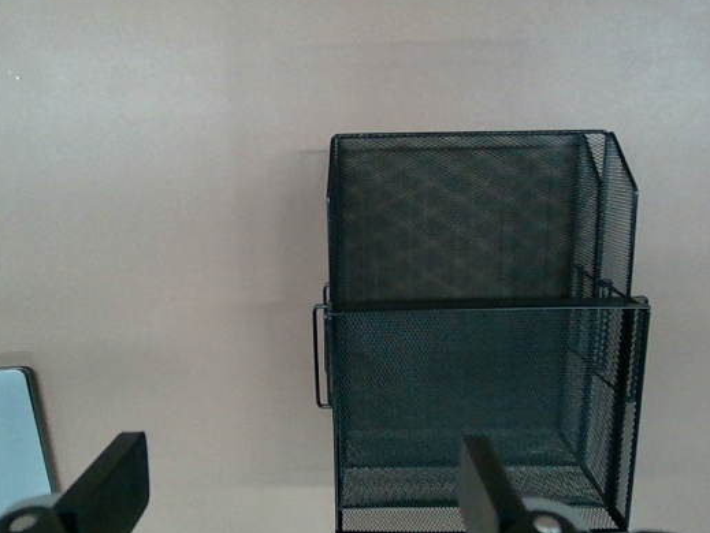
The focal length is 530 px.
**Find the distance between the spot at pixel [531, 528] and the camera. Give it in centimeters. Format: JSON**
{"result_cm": 10.6}

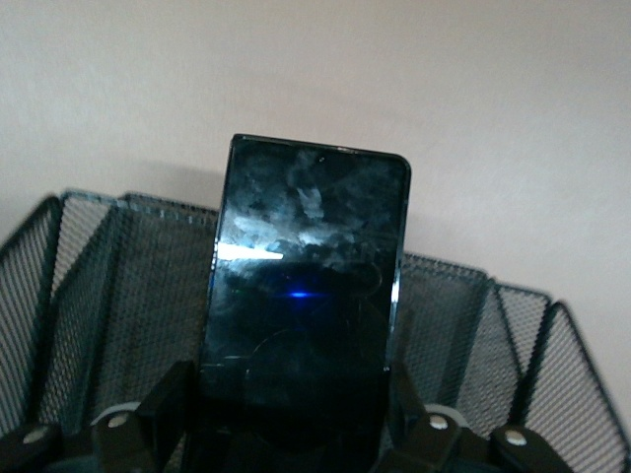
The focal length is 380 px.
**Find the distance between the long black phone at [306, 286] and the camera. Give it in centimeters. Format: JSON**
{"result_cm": 14.0}

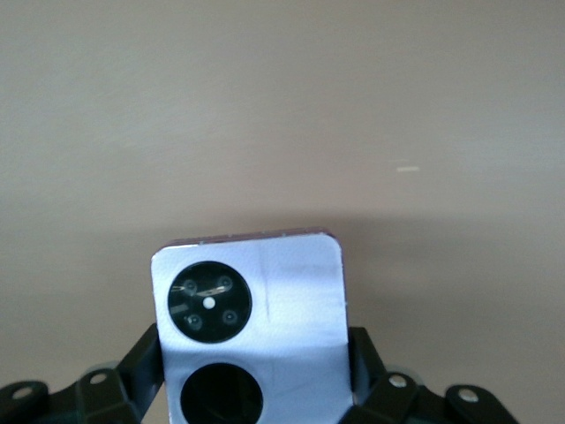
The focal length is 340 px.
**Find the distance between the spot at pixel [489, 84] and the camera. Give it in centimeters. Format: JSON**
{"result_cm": 22.6}

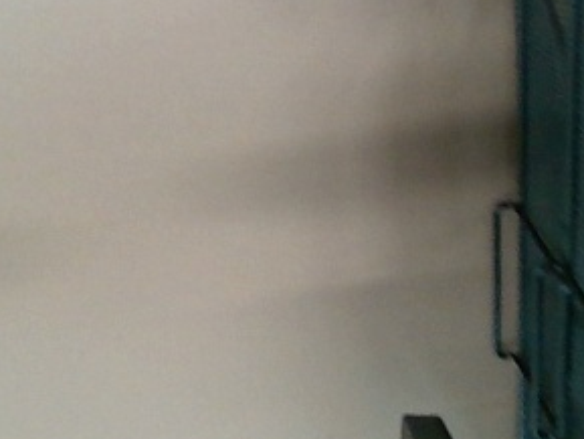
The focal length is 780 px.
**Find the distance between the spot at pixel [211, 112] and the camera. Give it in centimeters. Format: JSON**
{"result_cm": 37.3}

